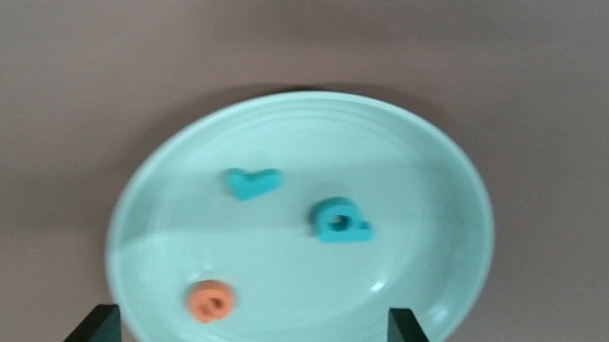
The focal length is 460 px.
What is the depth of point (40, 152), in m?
0.228
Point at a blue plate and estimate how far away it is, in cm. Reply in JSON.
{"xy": [302, 335], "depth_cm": 28.4}
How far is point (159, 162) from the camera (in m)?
0.208
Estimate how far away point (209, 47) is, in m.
0.212
